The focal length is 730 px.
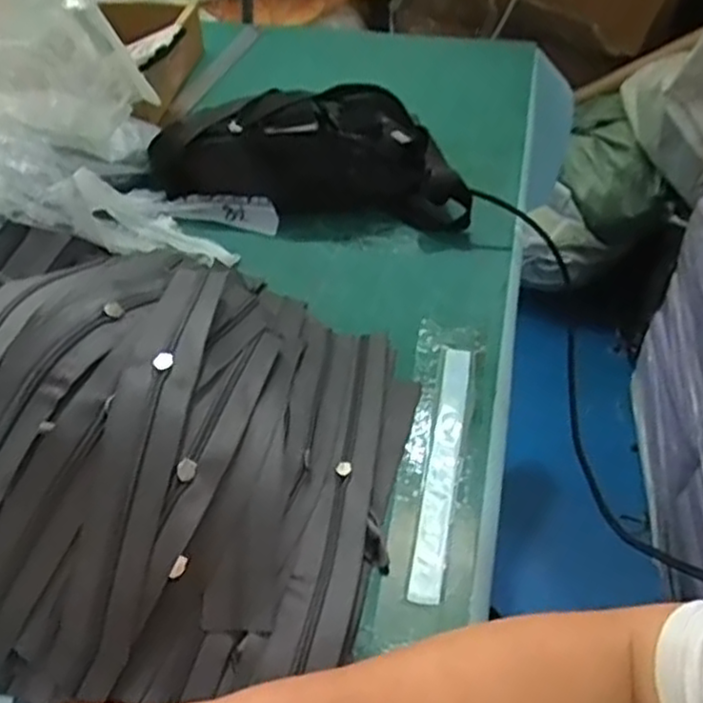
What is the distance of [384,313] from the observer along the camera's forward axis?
1.991ft

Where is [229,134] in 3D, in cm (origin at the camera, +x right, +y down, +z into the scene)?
(-11.8, -20.9, 70.1)

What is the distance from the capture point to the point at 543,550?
1.206m

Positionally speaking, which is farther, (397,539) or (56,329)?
(397,539)

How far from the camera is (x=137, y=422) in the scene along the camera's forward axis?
0.393 meters

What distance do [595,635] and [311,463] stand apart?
0.663 feet

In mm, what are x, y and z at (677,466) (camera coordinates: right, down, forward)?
(556, 196, 1237)

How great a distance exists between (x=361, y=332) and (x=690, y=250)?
951 mm

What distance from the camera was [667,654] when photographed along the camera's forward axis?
32.1cm

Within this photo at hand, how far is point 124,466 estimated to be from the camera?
1.262 feet

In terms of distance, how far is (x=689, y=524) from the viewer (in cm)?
114.8

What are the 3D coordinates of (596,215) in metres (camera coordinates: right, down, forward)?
(0.505, -0.279, 1.493)

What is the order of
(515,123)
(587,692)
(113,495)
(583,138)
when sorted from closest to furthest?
(587,692), (113,495), (515,123), (583,138)

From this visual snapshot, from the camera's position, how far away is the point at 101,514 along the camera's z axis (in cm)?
38.1

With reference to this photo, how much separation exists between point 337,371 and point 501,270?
193 millimetres

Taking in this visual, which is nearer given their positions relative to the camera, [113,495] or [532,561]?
[113,495]

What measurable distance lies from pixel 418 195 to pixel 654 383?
87.3cm

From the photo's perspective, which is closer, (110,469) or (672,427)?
(110,469)

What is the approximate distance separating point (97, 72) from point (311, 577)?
483 mm

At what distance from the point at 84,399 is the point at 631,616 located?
0.303 meters

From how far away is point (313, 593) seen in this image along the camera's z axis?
0.417 m

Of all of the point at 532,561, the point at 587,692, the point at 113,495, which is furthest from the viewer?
the point at 532,561

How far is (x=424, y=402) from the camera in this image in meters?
0.543
